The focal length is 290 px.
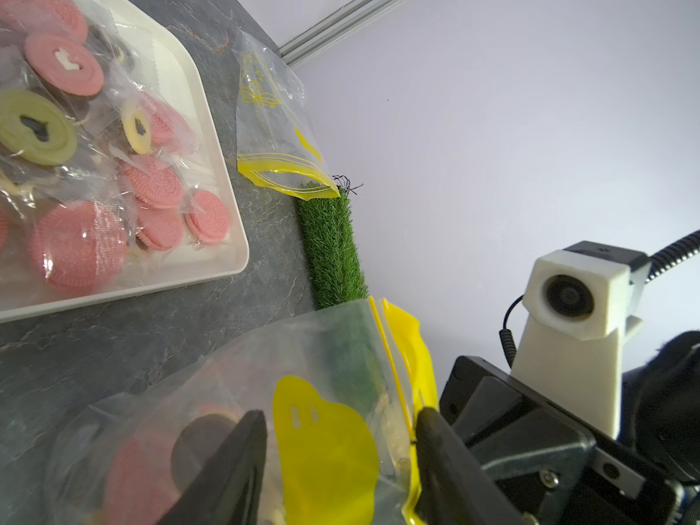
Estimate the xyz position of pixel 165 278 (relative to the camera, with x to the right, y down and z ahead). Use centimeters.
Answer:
(-13.8, 1.1, 21.3)

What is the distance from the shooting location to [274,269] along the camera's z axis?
1.235 ft

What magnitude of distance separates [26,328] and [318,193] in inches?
13.74

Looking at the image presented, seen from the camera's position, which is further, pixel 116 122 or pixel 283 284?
pixel 283 284

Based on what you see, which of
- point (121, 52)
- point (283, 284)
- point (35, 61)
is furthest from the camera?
point (283, 284)

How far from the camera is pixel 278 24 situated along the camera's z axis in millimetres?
598

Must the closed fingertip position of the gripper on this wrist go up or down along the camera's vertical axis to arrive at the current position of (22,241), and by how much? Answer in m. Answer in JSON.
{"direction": "up", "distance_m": 0.059}

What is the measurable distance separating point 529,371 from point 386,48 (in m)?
0.69

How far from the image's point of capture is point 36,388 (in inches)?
5.48

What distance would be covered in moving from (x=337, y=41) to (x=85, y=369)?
730 millimetres

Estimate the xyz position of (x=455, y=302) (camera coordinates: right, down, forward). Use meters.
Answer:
(0.230, 0.083, 0.665)

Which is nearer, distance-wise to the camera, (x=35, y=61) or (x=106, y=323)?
(x=35, y=61)

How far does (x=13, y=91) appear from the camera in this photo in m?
0.12

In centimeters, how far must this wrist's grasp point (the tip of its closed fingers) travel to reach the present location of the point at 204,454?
6.3

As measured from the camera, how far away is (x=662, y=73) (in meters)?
0.54

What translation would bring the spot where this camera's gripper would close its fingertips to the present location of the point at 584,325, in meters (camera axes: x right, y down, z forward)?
(0.099, -0.026, 0.028)

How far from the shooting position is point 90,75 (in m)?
0.15

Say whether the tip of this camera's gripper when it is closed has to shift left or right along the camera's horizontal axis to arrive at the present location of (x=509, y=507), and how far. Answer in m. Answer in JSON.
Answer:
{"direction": "right", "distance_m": 0.036}

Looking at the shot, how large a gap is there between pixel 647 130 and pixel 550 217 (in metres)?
0.20

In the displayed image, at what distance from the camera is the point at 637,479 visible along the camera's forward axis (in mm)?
108

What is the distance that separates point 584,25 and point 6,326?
0.85 meters

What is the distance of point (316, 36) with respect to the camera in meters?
0.64

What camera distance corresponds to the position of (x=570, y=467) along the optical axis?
113 millimetres

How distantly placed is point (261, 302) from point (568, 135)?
63.5 centimetres

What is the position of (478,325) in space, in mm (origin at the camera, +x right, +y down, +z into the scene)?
(279, 128, 660)

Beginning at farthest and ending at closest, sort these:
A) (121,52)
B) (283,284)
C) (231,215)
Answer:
1. (283,284)
2. (231,215)
3. (121,52)
